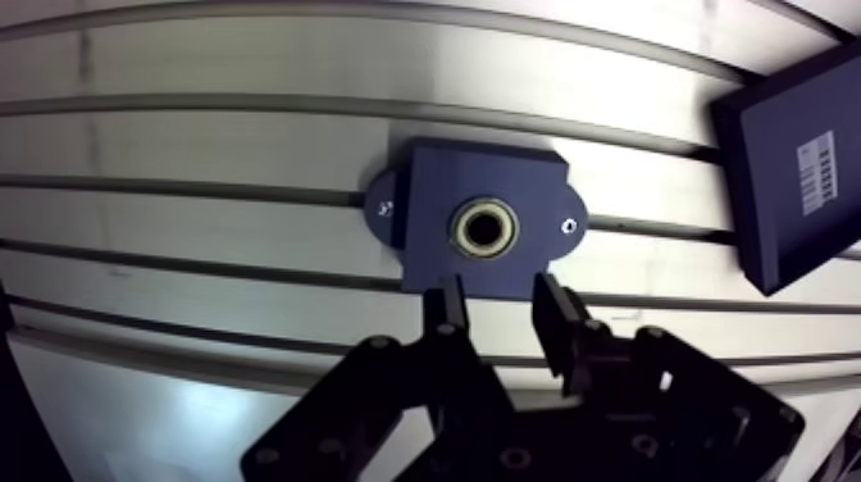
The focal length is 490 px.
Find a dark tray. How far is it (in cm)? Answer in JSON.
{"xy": [769, 218], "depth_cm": 22.9}
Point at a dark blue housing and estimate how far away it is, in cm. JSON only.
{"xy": [538, 194], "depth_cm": 23.1}
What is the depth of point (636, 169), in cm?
25.0
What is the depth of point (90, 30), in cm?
21.4
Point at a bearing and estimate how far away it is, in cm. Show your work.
Pixel: (463, 228)
Edges: (452, 228), (518, 228)
Size in the image = 518 - 452 = 66 px
True size ≈ 3.2 cm
Distance from the camera = focal length × true size / size in the image = 490 × 3.2 / 66 = 23.8 cm
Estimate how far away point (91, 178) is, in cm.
25.9
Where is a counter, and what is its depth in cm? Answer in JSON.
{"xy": [192, 167], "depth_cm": 25.1}
